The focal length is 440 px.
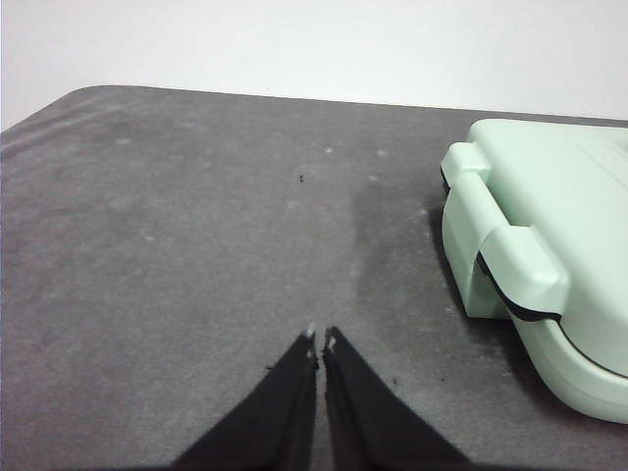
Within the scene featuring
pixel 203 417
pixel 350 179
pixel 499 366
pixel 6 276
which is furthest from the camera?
pixel 350 179

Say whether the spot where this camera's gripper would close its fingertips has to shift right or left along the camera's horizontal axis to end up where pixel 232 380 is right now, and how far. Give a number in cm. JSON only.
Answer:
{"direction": "left", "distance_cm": 5.0}

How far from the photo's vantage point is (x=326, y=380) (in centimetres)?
24.8

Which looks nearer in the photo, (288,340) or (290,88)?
(288,340)

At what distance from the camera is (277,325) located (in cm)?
28.2

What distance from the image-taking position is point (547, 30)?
0.640 metres

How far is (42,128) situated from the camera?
0.528m

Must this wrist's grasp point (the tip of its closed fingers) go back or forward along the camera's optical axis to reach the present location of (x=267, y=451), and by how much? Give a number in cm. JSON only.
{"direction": "back", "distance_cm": 5.4}

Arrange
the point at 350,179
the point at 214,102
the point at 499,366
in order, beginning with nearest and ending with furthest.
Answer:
the point at 499,366, the point at 350,179, the point at 214,102

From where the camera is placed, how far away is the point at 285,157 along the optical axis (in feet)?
1.631

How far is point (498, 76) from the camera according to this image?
2.210 feet

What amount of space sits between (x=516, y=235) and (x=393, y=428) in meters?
0.195

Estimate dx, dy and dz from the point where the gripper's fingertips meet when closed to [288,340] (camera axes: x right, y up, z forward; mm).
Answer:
(-21, -34, 149)

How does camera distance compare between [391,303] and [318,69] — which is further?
[318,69]

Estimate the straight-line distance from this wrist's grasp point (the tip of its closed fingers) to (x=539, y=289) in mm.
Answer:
140

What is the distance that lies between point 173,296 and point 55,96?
0.547 meters

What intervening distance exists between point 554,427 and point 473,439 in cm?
4.6

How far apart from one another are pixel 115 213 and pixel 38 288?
10.0cm

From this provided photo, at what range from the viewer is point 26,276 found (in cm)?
30.5

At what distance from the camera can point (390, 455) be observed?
0.221 feet

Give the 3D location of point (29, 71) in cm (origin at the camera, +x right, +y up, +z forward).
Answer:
(-43.0, 24.3, 65.9)

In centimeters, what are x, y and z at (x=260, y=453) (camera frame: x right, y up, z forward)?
(-0.9, -3.3, 6.9)

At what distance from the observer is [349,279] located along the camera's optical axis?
12.85 inches

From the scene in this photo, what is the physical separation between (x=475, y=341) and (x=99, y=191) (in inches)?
13.43

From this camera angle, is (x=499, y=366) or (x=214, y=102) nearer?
(x=499, y=366)

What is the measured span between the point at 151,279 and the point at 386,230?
19.3 cm

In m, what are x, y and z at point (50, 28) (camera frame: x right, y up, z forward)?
(-0.380, 0.291, 0.625)
